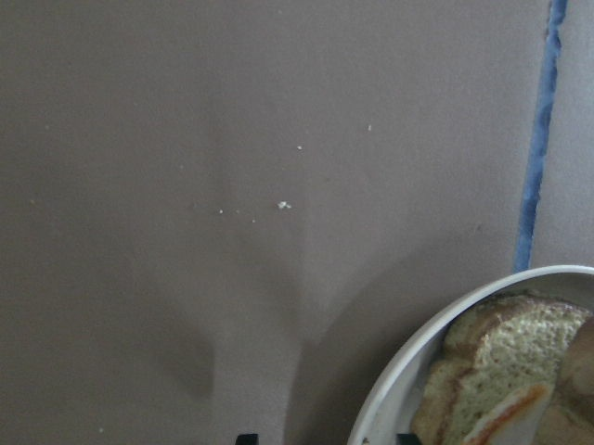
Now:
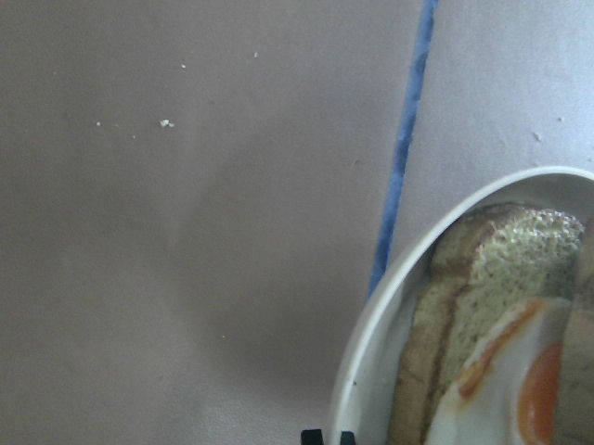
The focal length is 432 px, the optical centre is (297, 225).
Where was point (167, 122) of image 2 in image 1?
[285, 204]
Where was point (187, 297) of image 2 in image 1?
[306, 380]
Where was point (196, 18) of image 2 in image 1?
[311, 99]
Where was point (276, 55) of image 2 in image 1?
[390, 125]
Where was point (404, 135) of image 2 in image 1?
[530, 194]
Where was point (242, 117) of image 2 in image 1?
[358, 191]
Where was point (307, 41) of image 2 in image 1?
[422, 107]
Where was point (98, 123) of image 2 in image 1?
[221, 211]
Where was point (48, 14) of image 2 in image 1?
[176, 112]
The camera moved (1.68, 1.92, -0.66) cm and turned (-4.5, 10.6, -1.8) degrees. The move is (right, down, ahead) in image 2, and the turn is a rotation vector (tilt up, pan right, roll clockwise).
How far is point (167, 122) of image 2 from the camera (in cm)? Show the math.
Match in image 1: (285, 204)
Lens distortion: small
Without the rotation = (285, 204) rotated by (4.5, -10.6, 1.8) degrees = (205, 167)
Disparity in y = 167 − 122 = 45 px
Pixels from centre = 167 − 225 = -58 px
Depth = (focal length × move down − pixels from centre × move ahead) ÷ disparity = (432 × 1.92 − (-58) × (-0.66)) ÷ 45 = (829.44 − 38.28) ÷ 45 = 791.16 ÷ 45 = 17.6 cm
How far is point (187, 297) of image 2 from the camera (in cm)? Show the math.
Match in image 1: (306, 380)
Lens distortion: small
Without the rotation = (306, 380) rotated by (4.5, -10.6, 1.8) degrees = (222, 343)
Disparity in y = 343 − 297 = 46 px
Pixels from centre = 343 − 225 = 118 px
Depth = (focal length × move down − pixels from centre × move ahead) ÷ disparity = (432 × 1.92 − 118 × (-0.66)) ÷ 46 = (829.44 − (-77.88)) ÷ 46 = 907.32 ÷ 46 = 19.7 cm
